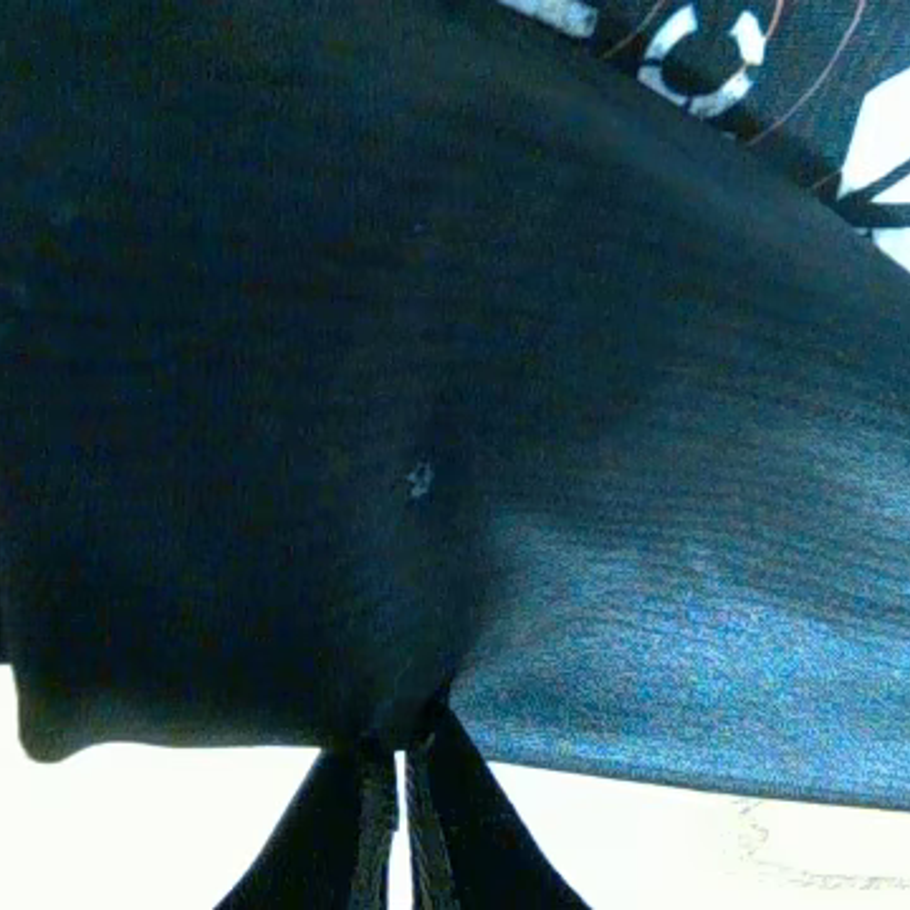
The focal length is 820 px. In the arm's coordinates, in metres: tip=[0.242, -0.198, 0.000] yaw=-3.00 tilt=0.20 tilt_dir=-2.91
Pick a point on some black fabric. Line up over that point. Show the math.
Black fabric: at (481, 405)
Where the gripper would land: (377, 690)
Error right in the image ≈ 0.011 m
Error up in the image ≈ 0.039 m
Image right, in the arm's axes = (cos(yaw), sin(yaw)) = (cos(-3.00), sin(-3.00)) = (-0.990, -0.141)
Image up, in the arm's axes = (-sin(yaw), cos(yaw)) = (0.141, -0.990)
Move = error right · image right + error up · image up = 0.011 · (-0.990, -0.141) + 0.039 · (0.141, -0.990) = (-0.005, -0.040) m
Target = tip + move = (0.242, -0.198) + (-0.005, -0.040) = (0.237, -0.238) m
Distance to move = √((-0.005)² + (-0.040)²) = 0.040 m
Lined up already (within 0.02 m)? 0.040 ≥ 0.02, so no
